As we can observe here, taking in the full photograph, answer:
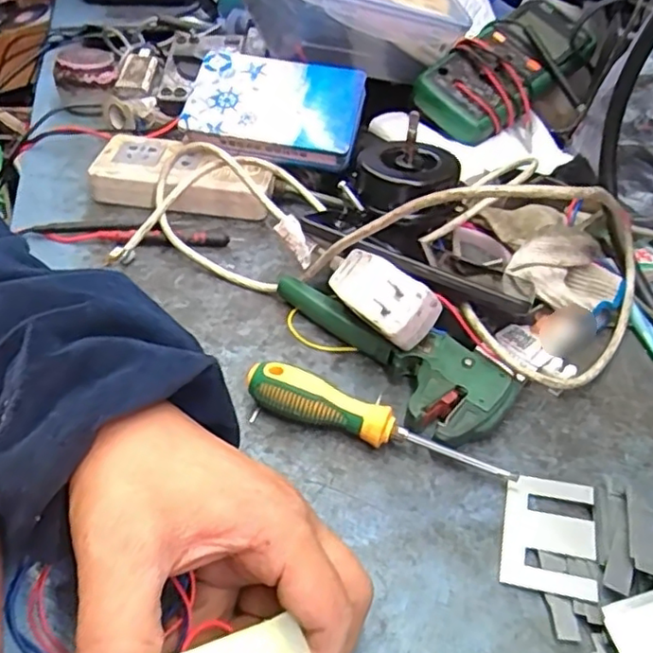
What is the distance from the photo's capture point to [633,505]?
12.65 inches

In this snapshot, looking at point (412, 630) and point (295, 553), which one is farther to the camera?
point (412, 630)

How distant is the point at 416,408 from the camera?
35.3 centimetres

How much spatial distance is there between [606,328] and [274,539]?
1.054 feet

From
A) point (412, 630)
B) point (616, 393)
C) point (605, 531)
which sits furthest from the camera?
point (616, 393)

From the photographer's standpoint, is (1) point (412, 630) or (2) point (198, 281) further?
(2) point (198, 281)

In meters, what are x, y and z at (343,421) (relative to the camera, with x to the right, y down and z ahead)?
(0.009, 0.054, 0.351)

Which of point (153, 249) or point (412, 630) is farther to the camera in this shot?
point (153, 249)

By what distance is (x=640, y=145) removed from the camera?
1.639 ft

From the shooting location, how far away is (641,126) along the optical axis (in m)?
0.49

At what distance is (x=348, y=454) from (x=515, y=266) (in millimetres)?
204

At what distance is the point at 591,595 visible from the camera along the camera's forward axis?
29.0 centimetres

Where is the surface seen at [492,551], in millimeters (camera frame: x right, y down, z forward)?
(84, 114, 314)

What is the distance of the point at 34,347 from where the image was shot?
0.829 ft

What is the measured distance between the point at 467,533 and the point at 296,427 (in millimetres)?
111

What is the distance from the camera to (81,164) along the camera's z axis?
1.890ft

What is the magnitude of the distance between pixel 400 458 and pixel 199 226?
26.7 centimetres

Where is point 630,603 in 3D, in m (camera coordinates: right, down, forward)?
(0.138, 0.126, 0.282)

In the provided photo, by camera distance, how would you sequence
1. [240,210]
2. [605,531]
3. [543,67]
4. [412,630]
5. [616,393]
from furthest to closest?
[543,67] > [240,210] > [616,393] > [605,531] > [412,630]

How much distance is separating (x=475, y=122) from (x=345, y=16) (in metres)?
0.15

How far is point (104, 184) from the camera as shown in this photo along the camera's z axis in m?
0.52

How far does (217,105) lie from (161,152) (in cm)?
6.4

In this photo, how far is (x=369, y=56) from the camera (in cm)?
59.9
